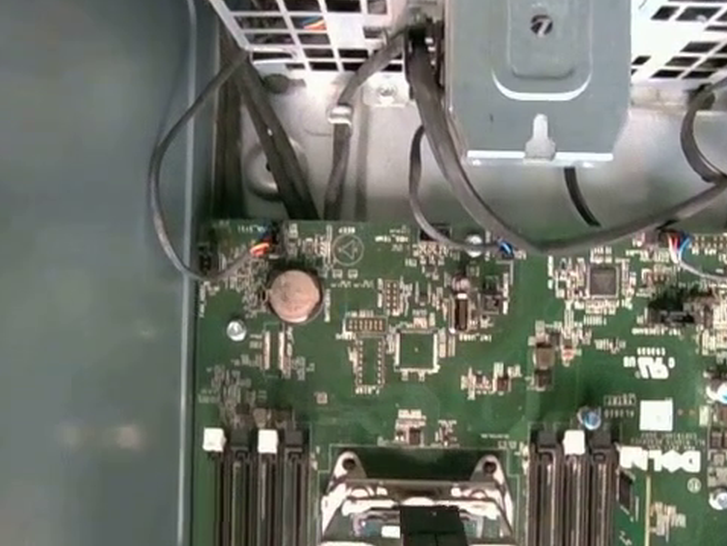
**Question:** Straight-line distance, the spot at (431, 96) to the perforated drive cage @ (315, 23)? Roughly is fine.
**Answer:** 6 centimetres.

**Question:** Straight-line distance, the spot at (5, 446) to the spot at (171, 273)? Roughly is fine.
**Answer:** 10 centimetres.

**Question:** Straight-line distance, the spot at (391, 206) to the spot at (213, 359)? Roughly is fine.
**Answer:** 10 centimetres.

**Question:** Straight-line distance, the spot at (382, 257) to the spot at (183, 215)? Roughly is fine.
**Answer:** 8 centimetres.

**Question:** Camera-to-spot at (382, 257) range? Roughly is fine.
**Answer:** 24 centimetres.

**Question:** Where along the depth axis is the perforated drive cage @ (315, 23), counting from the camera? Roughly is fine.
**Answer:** 21 centimetres.

